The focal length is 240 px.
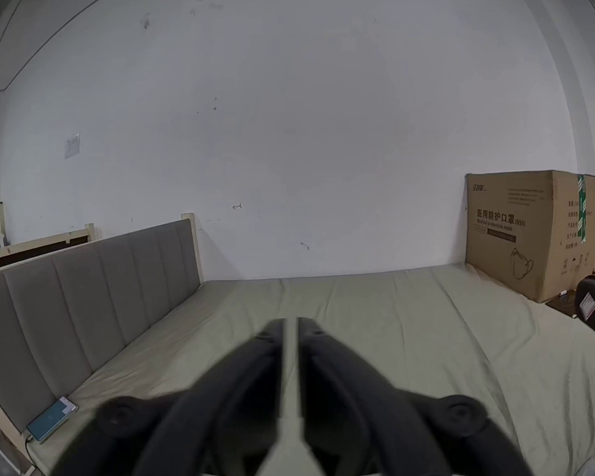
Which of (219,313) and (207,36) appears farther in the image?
(207,36)

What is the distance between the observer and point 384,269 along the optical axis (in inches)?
46.53

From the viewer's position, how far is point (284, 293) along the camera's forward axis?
3.337ft

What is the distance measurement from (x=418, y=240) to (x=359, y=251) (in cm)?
32.5

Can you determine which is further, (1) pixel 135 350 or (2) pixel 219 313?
(2) pixel 219 313

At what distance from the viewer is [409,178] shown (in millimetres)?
1084

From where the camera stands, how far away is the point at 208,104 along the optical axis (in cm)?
106.9

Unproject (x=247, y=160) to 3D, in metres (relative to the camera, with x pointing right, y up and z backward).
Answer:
(-0.250, 0.387, -1.119)

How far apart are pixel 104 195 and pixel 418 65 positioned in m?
2.09

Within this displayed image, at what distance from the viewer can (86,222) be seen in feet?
4.13

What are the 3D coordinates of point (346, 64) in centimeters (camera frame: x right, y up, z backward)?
(26.4, 89.2, -98.0)

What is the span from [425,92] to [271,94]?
0.82 meters

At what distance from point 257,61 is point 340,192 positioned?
83.8 centimetres

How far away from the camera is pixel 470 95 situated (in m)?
0.94

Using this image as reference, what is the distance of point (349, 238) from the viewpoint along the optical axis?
3.814ft

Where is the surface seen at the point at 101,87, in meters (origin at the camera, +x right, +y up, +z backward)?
(-1.431, 1.076, -1.062)

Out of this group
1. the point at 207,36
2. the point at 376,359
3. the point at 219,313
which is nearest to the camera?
the point at 376,359

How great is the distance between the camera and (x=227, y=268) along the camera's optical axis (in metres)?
1.24

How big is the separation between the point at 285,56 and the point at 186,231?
41.46 inches

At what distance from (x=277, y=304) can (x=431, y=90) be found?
132.4 centimetres

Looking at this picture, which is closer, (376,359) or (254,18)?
(376,359)

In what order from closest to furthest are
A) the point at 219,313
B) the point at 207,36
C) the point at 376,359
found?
the point at 376,359 → the point at 219,313 → the point at 207,36

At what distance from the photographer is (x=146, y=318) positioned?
2.354ft
